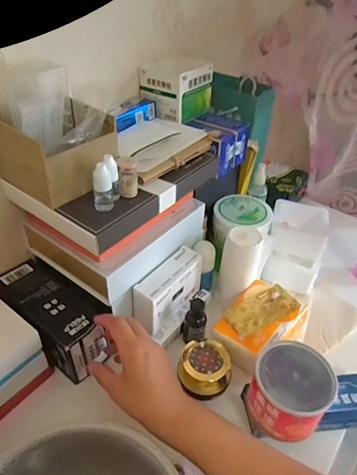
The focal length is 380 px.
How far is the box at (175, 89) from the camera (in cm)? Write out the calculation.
Opposite edges: (138, 88), (211, 88)
Physical size ≈ 11.3 cm
Size in pixels = 211 − 138 = 73 px
Distance = focal length × physical size / size in pixels = 380 × 11.3 / 73 = 58.8 cm
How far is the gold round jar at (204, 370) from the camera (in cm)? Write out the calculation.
Opposite edges: (205, 339), (205, 400)
Physical size ≈ 7.6 cm
Size in pixels = 400 − 339 = 61 px
Distance = focal length × physical size / size in pixels = 380 × 7.6 / 61 = 47.3 cm
